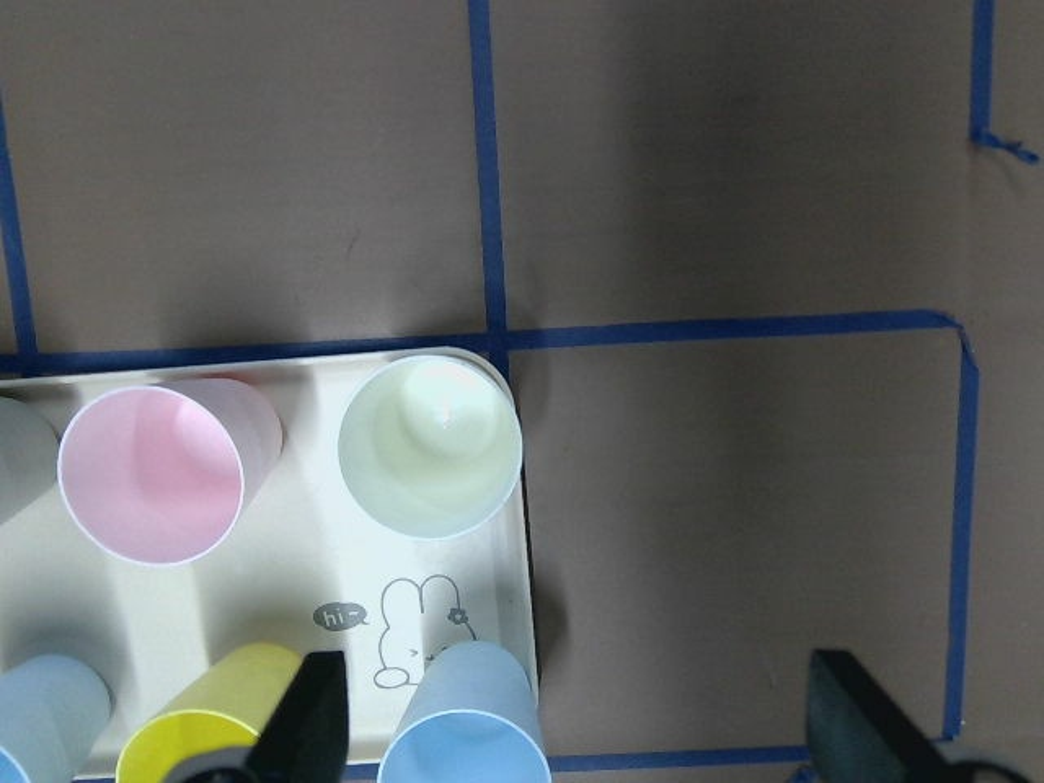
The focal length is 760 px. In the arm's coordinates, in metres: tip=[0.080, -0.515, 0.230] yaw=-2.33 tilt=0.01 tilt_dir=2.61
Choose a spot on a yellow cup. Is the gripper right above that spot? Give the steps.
Yellow cup: at (222, 710)
Going straight down, the gripper lands at: (552, 448)
Gap right in the picture: about -0.148 m
Gap up in the picture: about -0.099 m
Picture right, in the arm's axes = (cos(yaw), sin(yaw)) = (cos(-2.33), sin(-2.33)) = (-0.688, -0.725)
Picture up, in the arm's axes = (-sin(yaw), cos(yaw)) = (0.725, -0.688)
Move = gap right * picture right + gap up * picture up = -0.148 * (-0.688, -0.725) + (-0.099) * (0.725, -0.688) = (0.030, 0.175) m
Target = tip + move = (0.080, -0.515) + (0.030, 0.175) = (0.110, -0.340) m
Length of the move = sqrt(0.030^2 + 0.175^2) = 0.178 m
Lined up (within 0.02 m)? 0.178 >= 0.02, so no
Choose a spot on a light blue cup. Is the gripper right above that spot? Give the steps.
Light blue cup: at (56, 708)
Going straight down, the gripper lands at: (552, 448)
Gap right in the picture: about -0.249 m
Gap up in the picture: about -0.119 m
Picture right, in the arm's axes = (cos(yaw), sin(yaw)) = (cos(-2.33), sin(-2.33)) = (-0.688, -0.725)
Picture up, in the arm's axes = (-sin(yaw), cos(yaw)) = (0.725, -0.688)
Move = gap right * picture right + gap up * picture up = -0.249 * (-0.688, -0.725) + (-0.119) * (0.725, -0.688) = (0.085, 0.262) m
Target = tip + move = (0.080, -0.515) + (0.085, 0.262) = (0.165, -0.253) m
Length of the move = sqrt(0.085^2 + 0.262^2) = 0.275 m
Lined up (within 0.02 m)? 0.275 >= 0.02, so no
